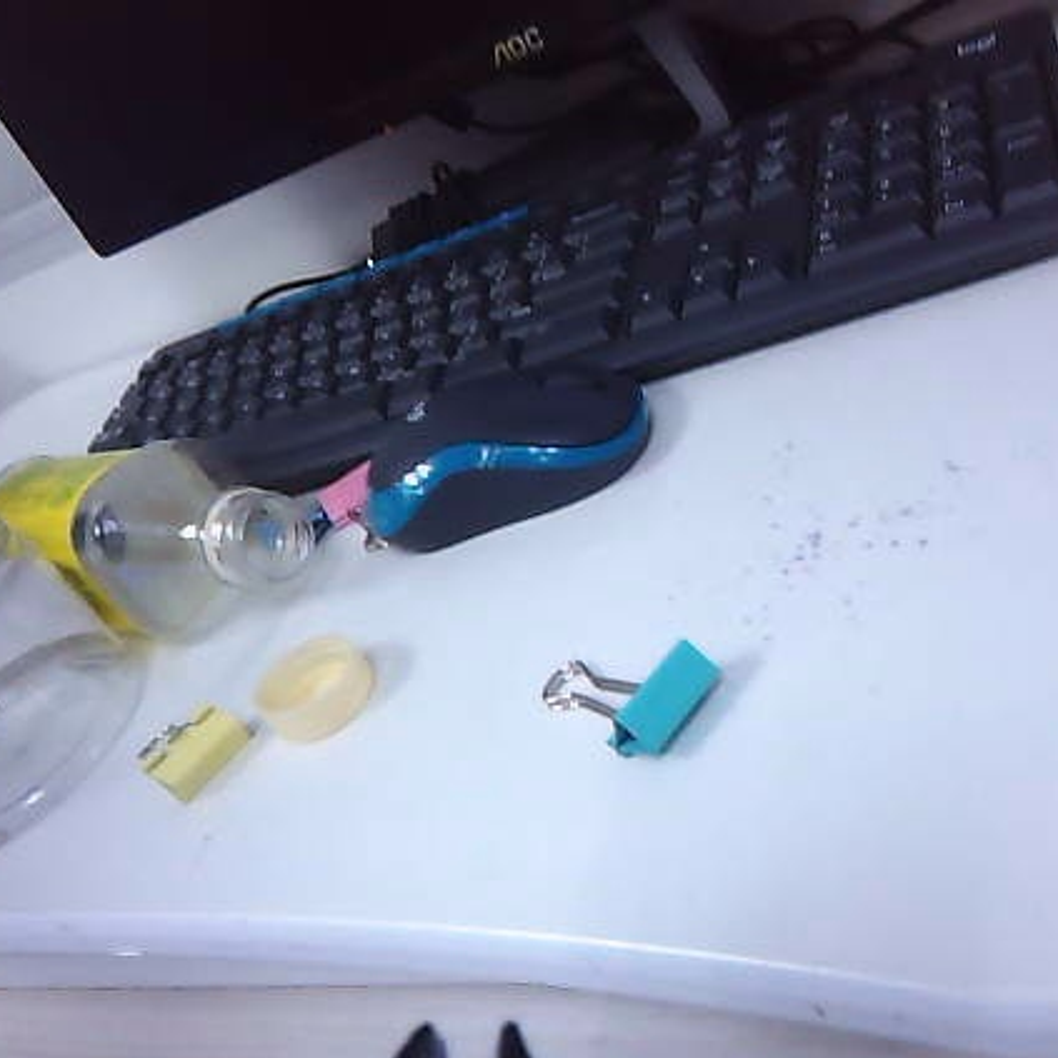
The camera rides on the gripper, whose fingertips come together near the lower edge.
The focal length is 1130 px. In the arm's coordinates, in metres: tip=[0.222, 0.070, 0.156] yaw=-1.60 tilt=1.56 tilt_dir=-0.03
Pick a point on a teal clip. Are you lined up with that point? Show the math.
Teal clip: at (664, 701)
Where the gripper would land if lowered vertically: below the picture
Error right in the picture: about -0.006 m
Error up in the picture: about 0.135 m
Picture right, in the arm's axes = (cos(yaw), sin(yaw)) = (cos(-1.60), sin(-1.60)) = (-0.029, -1.000)
Picture up, in the arm's axes = (-sin(yaw), cos(yaw)) = (1.000, -0.029)
Move = error right * picture right + error up * picture up = -0.006 * (-0.029, -1.000) + 0.135 * (1.000, -0.029) = (0.135, 0.002) m
Goal = tip + move = (0.222, 0.070) + (0.135, 0.002) = (0.357, 0.072) m
Length of the move = sqrt(0.135^2 + 0.002^2) = 0.135 m
Lined up (within 0.02 m)? 0.135 >= 0.02, so no
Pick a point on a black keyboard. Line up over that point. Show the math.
Black keyboard: at (876, 193)
Where the gripper would land if lowered vertically: below the picture
Error right in the picture: about 0.088 m
Error up in the picture: about 0.319 m
Picture right, in the arm's axes = (cos(yaw), sin(yaw)) = (cos(-1.60), sin(-1.60)) = (-0.029, -1.000)
Picture up, in the arm's axes = (-sin(yaw), cos(yaw)) = (1.000, -0.029)
Move = error right * picture right + error up * picture up = 0.088 * (-0.029, -1.000) + 0.319 * (1.000, -0.029) = (0.316, -0.097) m
Goal = tip + move = (0.222, 0.070) + (0.316, -0.097) = (0.538, -0.027) m
Length of the move = sqrt(0.316^2 + (-0.097)^2) = 0.331 m
Lined up to begin with (within 0.02 m)? 0.331 >= 0.02, so no
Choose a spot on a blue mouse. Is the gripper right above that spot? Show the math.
Blue mouse: at (498, 451)
Where the gripper would land if lowered vertically: below the picture
Error right in the picture: about -0.044 m
Error up in the picture: about 0.250 m
Picture right, in the arm's axes = (cos(yaw), sin(yaw)) = (cos(-1.60), sin(-1.60)) = (-0.029, -1.000)
Picture up, in the arm's axes = (-sin(yaw), cos(yaw)) = (1.000, -0.029)
Move = error right * picture right + error up * picture up = -0.044 * (-0.029, -1.000) + 0.250 * (1.000, -0.029) = (0.251, 0.037) m
Goal = tip + move = (0.222, 0.070) + (0.251, 0.037) = (0.473, 0.107) m
Length of the move = sqrt(0.251^2 + 0.037^2) = 0.254 m
Lined up (within 0.02 m)? 0.254 >= 0.02, so no
